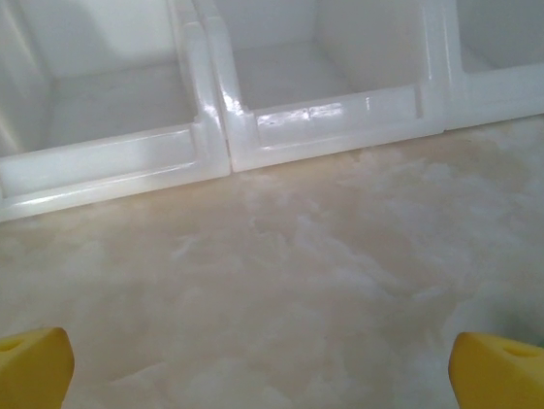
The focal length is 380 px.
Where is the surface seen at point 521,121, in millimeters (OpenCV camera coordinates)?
(167, -55, 262)

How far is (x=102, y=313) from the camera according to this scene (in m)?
0.168

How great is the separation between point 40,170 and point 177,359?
10.9 cm

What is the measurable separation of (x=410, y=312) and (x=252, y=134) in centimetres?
11.3

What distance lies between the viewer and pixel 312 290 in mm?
177

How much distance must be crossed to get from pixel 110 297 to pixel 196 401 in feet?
0.209

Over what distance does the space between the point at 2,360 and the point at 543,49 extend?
360 millimetres

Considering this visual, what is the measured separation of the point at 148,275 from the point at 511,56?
304 millimetres

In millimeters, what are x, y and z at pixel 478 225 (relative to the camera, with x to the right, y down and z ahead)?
(108, 11, 203)

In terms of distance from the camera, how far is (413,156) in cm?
23.8

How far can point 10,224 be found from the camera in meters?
0.202

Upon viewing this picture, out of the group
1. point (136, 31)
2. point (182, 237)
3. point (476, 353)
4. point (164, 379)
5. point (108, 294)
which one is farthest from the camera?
point (136, 31)

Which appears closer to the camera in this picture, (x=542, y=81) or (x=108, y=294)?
(x=108, y=294)

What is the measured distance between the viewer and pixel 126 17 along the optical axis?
11.21 inches

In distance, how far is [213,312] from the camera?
16.9 centimetres

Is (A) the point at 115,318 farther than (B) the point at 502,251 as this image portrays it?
No

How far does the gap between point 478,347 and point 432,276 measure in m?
0.103

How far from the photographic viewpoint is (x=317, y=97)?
0.283 metres

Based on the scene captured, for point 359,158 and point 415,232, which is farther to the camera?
point 359,158

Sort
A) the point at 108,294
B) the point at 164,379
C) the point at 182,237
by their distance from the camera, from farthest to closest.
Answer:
1. the point at 182,237
2. the point at 108,294
3. the point at 164,379

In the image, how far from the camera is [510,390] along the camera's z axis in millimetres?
74

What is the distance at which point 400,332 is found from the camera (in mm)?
164

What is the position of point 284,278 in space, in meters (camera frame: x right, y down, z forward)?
(0.006, 0.035, 0.181)
